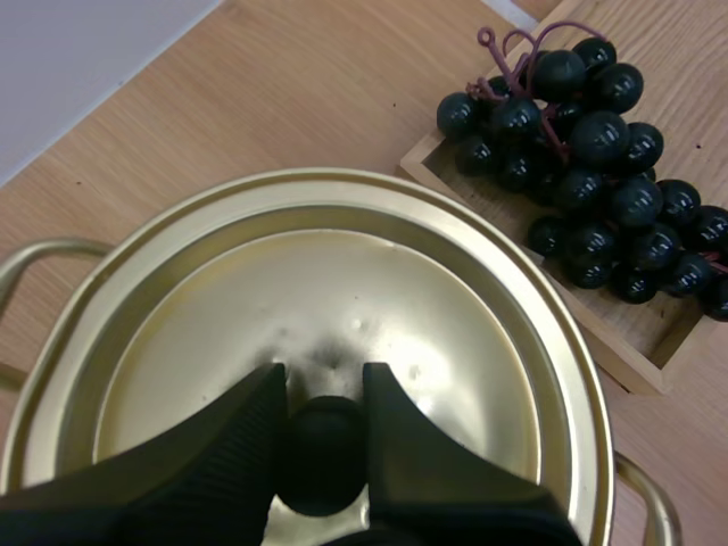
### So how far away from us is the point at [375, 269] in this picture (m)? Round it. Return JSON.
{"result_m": 0.15}

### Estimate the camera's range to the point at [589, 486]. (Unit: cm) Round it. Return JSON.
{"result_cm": 13}

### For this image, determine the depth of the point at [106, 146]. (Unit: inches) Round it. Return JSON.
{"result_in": 9}

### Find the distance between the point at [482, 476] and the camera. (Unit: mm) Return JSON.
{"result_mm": 63}

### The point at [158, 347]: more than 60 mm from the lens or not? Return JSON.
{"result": true}

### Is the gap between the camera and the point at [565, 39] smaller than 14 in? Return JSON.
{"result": true}

